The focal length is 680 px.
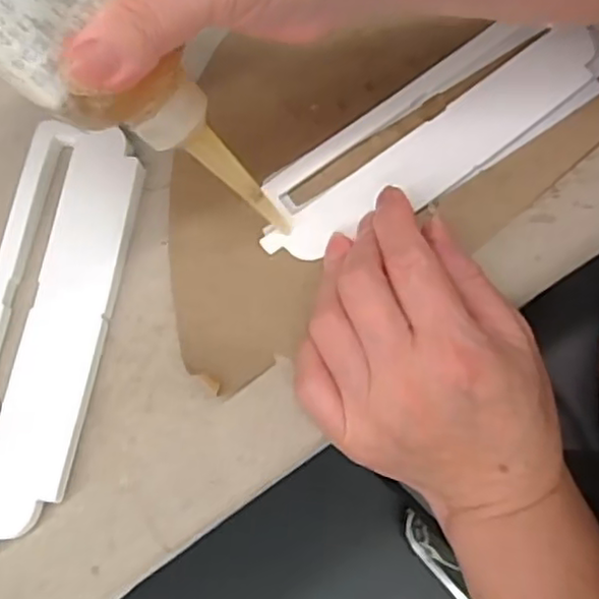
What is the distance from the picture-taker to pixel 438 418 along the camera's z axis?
258 mm

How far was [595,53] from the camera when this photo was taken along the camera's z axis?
324 millimetres

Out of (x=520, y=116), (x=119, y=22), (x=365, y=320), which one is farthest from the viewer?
(x=520, y=116)

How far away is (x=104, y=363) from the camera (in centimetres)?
28.6

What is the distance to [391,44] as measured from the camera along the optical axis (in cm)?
32.3

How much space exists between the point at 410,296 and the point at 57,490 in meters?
0.156

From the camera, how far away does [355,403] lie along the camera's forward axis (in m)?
0.264

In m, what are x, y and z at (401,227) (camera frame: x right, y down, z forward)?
(0.040, -0.029, 0.267)

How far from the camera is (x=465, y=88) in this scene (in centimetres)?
32.4

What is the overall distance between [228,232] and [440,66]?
131mm

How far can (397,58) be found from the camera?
0.324m

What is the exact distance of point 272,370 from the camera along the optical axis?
0.944 ft

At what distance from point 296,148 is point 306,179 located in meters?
0.018

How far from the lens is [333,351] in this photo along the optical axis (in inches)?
10.40

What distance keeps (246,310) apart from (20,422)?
0.103 m

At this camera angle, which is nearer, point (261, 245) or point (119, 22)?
point (119, 22)

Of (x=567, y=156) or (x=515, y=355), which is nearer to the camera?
(x=515, y=355)

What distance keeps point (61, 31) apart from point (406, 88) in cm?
17.3

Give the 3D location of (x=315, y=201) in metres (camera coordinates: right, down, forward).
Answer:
(0.007, -0.044, 0.305)

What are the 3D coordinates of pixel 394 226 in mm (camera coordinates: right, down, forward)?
(37, -29, 268)

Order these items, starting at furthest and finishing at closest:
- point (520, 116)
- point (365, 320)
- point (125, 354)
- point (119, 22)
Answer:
point (520, 116), point (125, 354), point (365, 320), point (119, 22)
